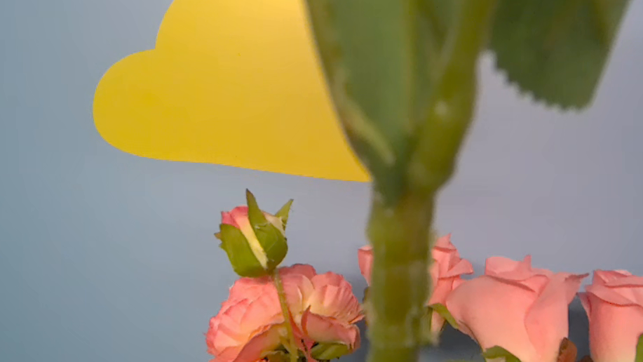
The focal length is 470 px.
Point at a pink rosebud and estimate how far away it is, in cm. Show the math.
Pixel: (508, 306)
Opposite edges: (450, 290), (567, 329)
Apparent size = sqrt((567 - 450)**2 + (329 - 290)**2) = 123 px
Physical size ~ 5.9 cm
Distance = focal length * physical size / apparent size = 470 * 5.9 / 123 = 22.5 cm
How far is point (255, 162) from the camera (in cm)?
34.0
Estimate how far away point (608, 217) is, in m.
0.314
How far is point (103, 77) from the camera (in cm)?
34.7
